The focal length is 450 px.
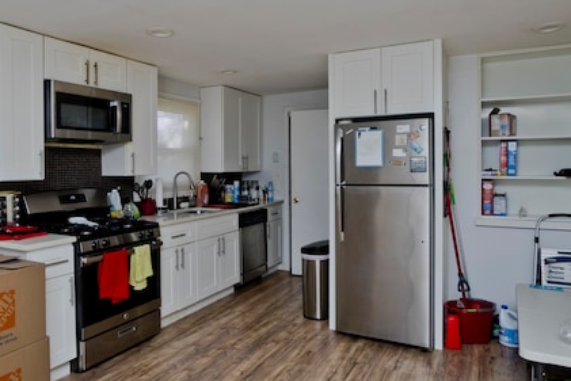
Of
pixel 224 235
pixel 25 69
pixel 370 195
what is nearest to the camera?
pixel 25 69

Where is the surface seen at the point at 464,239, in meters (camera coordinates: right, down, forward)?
(1.51, 0.41, 3.97)

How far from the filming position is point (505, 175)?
385 cm

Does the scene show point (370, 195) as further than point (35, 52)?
Yes

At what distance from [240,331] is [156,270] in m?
0.86

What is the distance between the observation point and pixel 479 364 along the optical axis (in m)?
3.21

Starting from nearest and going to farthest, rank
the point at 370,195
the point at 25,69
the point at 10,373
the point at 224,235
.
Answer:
the point at 10,373
the point at 25,69
the point at 370,195
the point at 224,235

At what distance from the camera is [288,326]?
3.86 m

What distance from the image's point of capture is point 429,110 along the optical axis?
331 cm

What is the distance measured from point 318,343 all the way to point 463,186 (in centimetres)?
180

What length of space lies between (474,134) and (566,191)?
869 millimetres

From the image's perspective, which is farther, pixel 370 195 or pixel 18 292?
pixel 370 195

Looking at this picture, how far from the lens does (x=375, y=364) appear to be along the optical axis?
3184mm

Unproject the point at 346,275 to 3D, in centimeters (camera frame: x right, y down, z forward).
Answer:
(47, 67, 363)

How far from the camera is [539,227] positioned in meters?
3.63

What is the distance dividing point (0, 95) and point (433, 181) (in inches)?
117

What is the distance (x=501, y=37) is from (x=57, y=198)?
3.49 meters

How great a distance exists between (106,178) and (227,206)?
1405 millimetres

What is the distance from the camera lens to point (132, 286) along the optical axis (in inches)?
126

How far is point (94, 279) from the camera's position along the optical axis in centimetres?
290

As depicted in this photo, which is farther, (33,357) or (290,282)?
(290,282)

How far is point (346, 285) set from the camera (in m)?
3.64

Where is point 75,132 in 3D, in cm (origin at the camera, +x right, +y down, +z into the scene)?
(-153, -42, 313)
